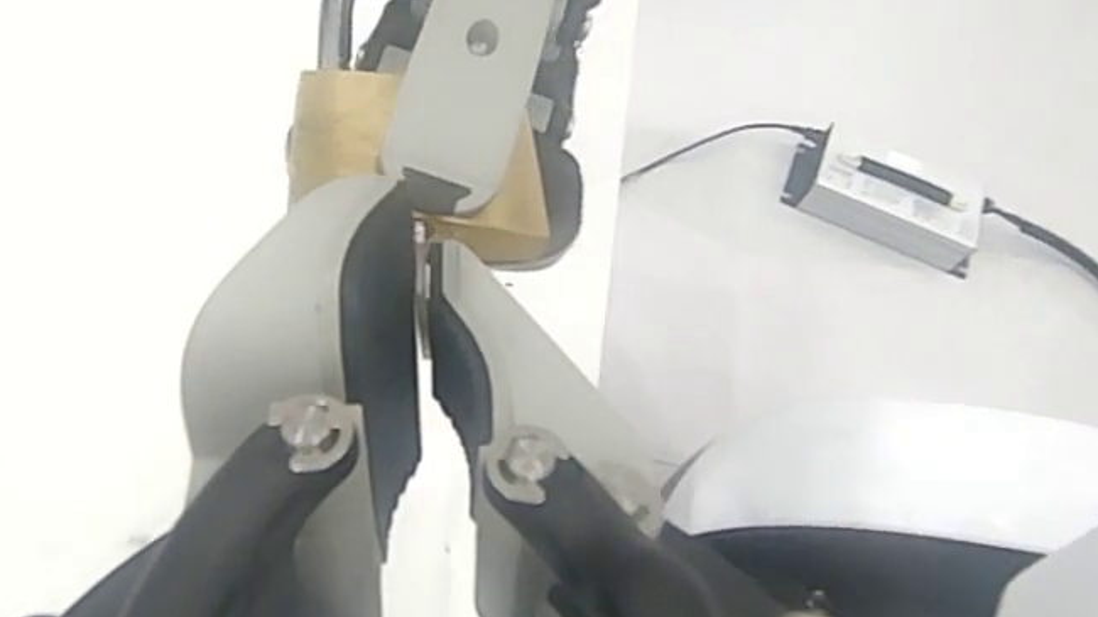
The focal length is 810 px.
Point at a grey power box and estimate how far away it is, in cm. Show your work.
Position in the image: (884, 196)
Edges: (794, 158), (979, 237)
Apparent size = sqrt((979 - 794)**2 + (237 - 158)**2) = 201 px
Real size ~ 28.1 cm
Depth = focal length * real size / apparent size = 810 * 28.1 / 201 = 113.2 cm
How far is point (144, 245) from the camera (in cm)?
45.0
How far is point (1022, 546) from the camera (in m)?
0.631
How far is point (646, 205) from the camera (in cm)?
122.6
